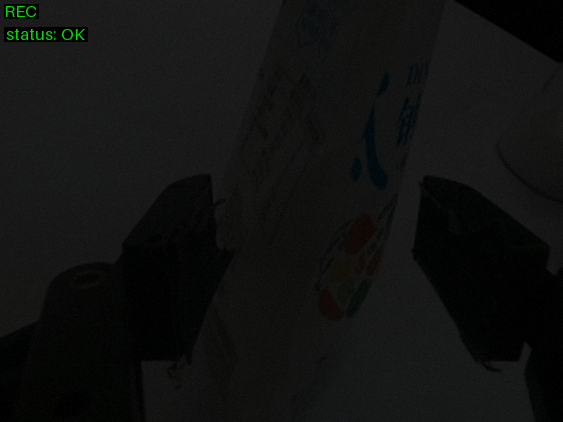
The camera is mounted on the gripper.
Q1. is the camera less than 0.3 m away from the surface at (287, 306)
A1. yes

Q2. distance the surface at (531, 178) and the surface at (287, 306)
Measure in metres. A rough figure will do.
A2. 0.27

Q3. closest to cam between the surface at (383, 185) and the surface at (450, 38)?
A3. surface at (383, 185)

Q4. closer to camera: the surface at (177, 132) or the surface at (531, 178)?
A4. surface at (177, 132)

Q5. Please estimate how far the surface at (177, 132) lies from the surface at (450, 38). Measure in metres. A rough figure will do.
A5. 0.38

